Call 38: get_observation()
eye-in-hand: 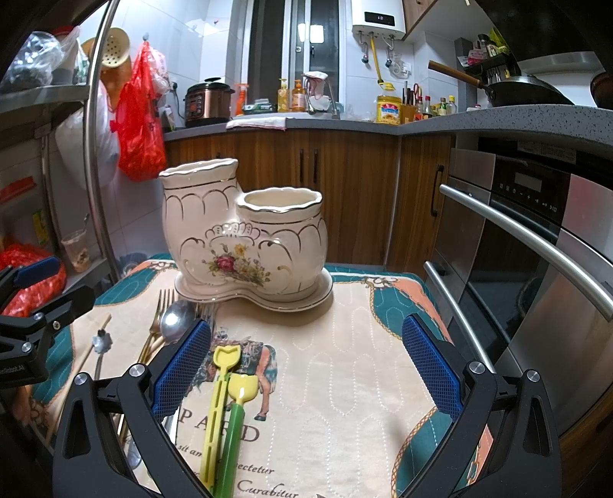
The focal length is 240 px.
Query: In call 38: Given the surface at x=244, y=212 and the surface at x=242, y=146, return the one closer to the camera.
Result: The surface at x=244, y=212
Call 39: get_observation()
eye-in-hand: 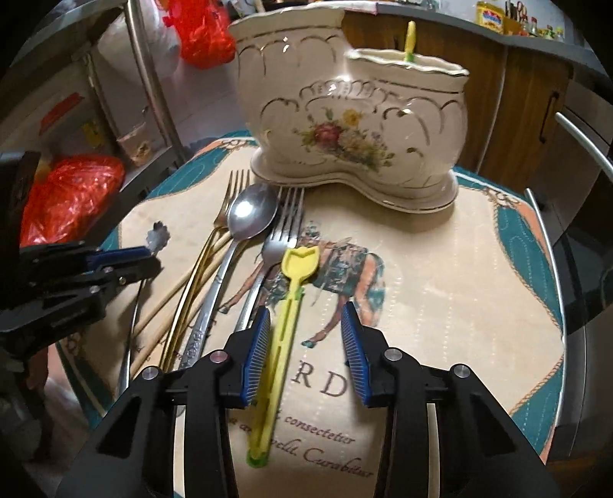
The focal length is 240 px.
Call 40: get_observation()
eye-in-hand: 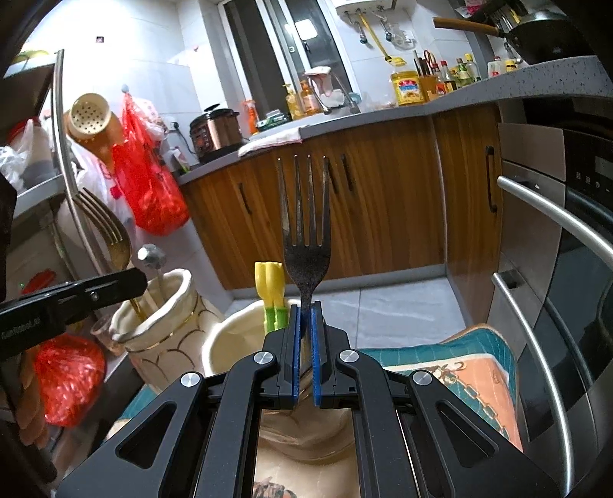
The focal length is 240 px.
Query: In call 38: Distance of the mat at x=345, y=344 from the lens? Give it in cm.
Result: ~20.5 centimeters
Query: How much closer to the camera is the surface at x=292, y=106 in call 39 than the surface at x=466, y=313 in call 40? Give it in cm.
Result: 59.4 centimeters
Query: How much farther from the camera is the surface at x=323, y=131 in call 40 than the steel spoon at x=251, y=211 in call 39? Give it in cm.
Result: 62.9 centimeters
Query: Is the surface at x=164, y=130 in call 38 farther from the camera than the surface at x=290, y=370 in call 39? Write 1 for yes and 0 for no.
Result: 1
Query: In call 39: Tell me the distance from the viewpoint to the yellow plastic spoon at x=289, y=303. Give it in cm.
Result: ~13.8 centimeters
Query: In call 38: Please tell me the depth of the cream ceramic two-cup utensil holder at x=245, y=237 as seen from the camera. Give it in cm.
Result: ~20.3 centimeters
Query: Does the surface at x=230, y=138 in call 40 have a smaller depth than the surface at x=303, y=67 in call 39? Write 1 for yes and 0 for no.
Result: 0
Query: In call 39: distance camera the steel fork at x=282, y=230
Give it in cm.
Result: ~17.7 centimeters
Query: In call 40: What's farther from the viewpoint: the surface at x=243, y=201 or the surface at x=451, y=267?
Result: The surface at x=243, y=201
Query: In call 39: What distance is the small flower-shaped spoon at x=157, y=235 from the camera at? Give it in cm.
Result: ~19.0 centimeters
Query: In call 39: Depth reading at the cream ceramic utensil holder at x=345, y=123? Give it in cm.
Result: ~13.1 centimeters
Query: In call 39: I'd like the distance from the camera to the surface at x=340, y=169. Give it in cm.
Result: ~17.6 centimeters
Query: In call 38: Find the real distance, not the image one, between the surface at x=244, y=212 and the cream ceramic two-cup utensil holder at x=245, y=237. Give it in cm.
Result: ~2.3 centimeters
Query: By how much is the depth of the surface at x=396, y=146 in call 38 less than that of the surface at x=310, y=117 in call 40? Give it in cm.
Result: 36.9 centimeters
